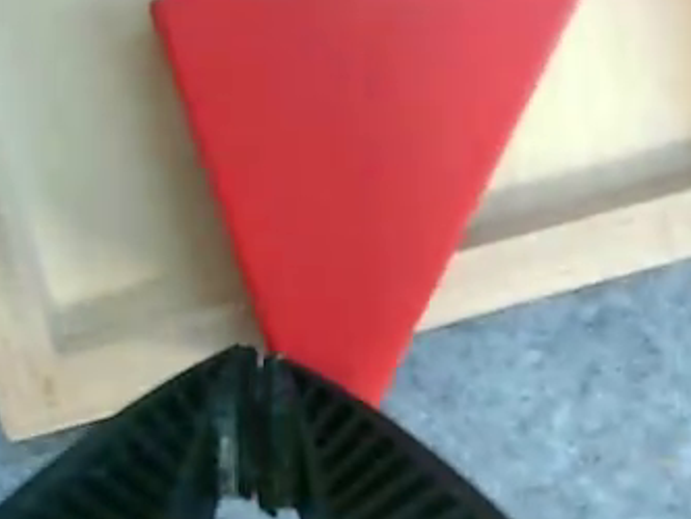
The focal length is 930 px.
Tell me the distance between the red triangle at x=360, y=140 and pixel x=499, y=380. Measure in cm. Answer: 4.6cm.
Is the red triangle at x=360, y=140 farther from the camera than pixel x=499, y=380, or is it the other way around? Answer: Pixel x=499, y=380.
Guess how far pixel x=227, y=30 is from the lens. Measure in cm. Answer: 11.8cm.
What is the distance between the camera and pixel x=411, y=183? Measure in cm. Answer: 12.5cm.
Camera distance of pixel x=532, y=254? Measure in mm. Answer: 133mm.
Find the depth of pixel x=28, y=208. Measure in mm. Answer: 128mm.
